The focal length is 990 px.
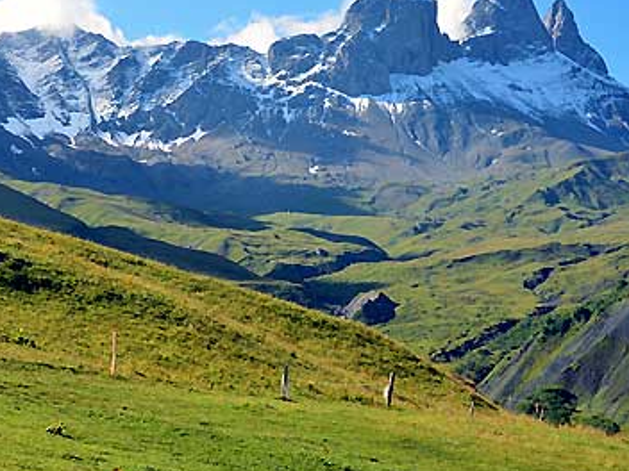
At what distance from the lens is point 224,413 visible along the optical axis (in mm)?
51572

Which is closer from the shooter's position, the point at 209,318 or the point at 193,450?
the point at 193,450

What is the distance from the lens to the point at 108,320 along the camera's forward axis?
68.9 metres

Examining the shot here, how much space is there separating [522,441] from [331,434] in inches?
466

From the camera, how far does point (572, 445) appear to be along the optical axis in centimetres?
5723

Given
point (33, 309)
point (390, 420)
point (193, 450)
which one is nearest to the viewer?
point (193, 450)

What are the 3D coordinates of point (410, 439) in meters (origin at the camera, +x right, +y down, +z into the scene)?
(4.92, 10.59, 51.80)

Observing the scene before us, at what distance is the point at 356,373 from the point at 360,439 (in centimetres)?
2594

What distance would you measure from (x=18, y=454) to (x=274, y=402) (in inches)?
937

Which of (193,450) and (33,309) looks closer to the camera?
(193,450)

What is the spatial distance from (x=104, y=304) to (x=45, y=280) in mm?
5283

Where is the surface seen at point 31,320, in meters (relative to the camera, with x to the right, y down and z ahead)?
(-18.94, 5.69, 65.31)

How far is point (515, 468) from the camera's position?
4948cm

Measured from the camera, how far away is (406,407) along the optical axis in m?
65.4

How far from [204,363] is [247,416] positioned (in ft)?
45.4

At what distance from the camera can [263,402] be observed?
186ft

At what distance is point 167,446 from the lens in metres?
43.1

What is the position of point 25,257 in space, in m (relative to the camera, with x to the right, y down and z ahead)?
(-22.74, 1.78, 76.86)

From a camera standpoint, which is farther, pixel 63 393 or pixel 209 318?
pixel 209 318

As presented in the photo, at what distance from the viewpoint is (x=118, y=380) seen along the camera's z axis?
55.4m

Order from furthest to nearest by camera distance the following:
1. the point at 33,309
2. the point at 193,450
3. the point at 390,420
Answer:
1. the point at 33,309
2. the point at 390,420
3. the point at 193,450

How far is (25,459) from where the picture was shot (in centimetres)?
3453

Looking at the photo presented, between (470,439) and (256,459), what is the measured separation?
15.0 metres
